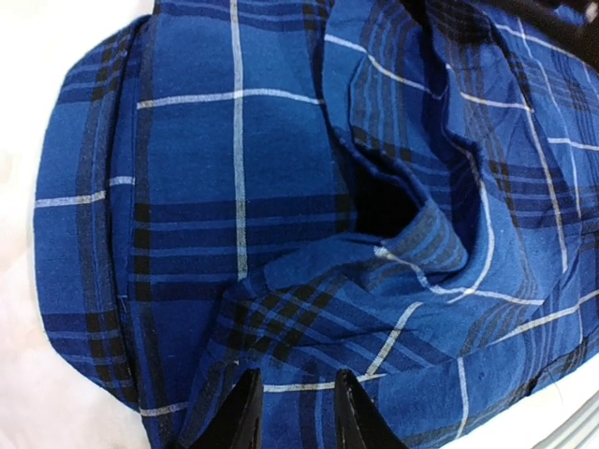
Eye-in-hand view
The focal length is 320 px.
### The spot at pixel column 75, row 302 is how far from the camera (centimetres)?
9.6 centimetres

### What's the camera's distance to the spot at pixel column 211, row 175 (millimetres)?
116 millimetres

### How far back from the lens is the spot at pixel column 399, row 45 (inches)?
6.2 inches

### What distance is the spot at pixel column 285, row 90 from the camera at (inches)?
4.9 inches

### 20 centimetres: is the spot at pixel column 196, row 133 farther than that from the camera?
Nope

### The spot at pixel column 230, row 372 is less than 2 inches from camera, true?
Nope

